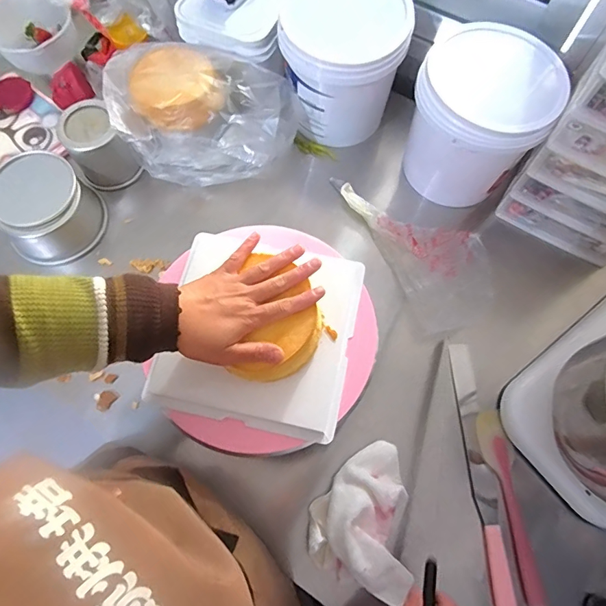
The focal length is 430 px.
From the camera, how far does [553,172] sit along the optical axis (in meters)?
0.61

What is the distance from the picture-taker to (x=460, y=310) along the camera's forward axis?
0.66 metres

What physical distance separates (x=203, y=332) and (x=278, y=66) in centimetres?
52.7

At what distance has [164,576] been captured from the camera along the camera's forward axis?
28.4cm

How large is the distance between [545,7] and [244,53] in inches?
17.76

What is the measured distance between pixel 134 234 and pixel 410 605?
2.358 feet

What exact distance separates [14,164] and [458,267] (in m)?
0.72

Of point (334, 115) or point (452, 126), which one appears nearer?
point (452, 126)

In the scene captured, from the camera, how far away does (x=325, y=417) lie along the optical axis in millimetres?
497

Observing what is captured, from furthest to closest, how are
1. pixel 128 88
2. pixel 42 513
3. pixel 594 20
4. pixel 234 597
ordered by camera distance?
pixel 128 88
pixel 594 20
pixel 234 597
pixel 42 513

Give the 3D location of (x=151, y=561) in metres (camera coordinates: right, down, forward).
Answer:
(-0.101, 0.172, 0.287)

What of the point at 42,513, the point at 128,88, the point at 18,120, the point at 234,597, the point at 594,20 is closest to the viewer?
the point at 42,513

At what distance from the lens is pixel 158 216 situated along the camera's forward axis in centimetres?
83.4

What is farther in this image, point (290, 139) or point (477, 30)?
point (290, 139)

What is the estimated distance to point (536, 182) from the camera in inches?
25.30

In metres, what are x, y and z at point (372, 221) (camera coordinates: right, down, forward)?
(0.115, -0.136, 0.716)

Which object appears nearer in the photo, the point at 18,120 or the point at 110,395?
the point at 110,395

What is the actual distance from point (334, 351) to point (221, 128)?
38.6 centimetres

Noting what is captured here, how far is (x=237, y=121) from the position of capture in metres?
0.67

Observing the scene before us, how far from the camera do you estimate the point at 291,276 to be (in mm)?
472

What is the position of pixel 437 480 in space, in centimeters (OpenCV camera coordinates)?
(28.9, 38.3, 93.3)

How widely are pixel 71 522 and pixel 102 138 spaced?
1.886 ft

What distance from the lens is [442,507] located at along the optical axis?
959mm
